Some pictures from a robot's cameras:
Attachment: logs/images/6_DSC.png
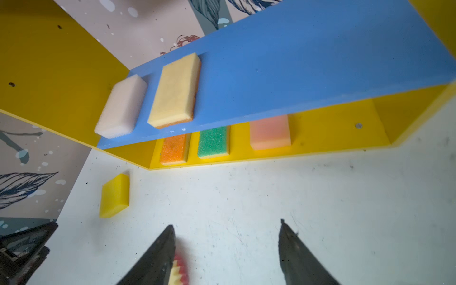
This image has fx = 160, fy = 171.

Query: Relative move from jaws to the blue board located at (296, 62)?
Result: 87 millimetres right, 79 millimetres up and 153 millimetres forward
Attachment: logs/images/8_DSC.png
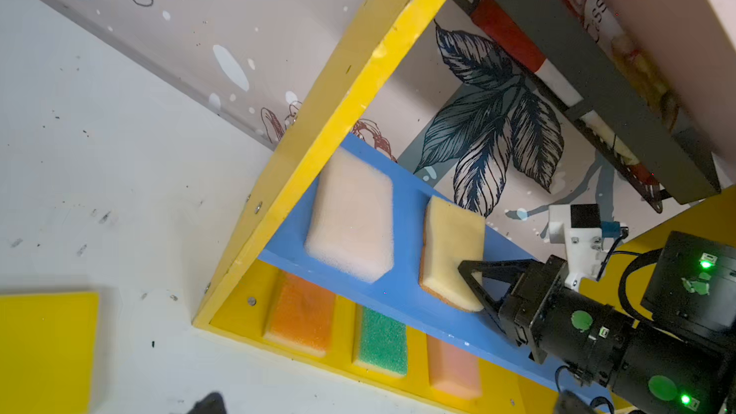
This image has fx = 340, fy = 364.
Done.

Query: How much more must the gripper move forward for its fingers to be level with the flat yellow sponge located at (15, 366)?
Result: 100 millimetres
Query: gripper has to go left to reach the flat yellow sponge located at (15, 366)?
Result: Yep
